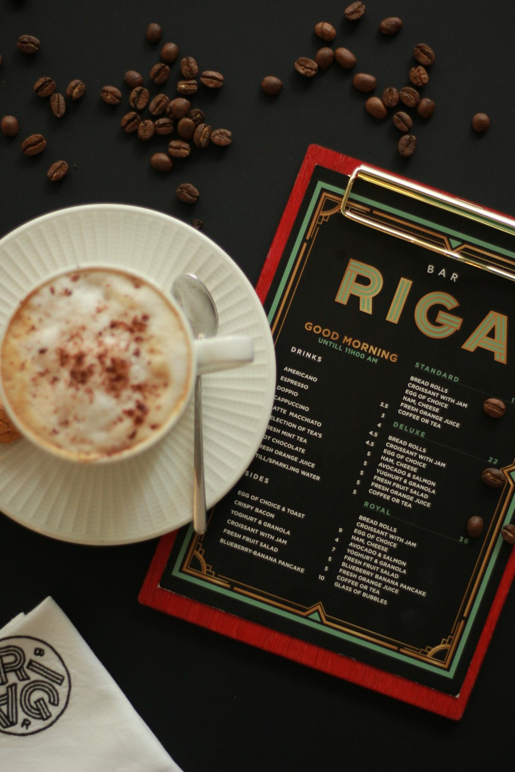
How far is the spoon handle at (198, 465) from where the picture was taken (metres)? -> 0.416 metres.
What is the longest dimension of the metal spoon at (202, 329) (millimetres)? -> 134 millimetres.
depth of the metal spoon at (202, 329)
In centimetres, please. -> 43.4 centimetres.
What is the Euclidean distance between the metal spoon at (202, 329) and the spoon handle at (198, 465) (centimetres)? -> 7.1 centimetres.
